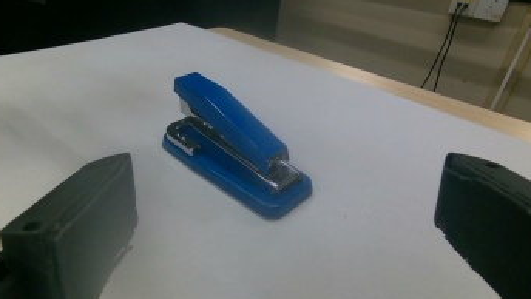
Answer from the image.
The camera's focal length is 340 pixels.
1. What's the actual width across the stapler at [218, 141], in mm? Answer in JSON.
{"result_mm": 58}
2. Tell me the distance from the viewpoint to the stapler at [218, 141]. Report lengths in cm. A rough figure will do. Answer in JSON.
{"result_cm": 26}
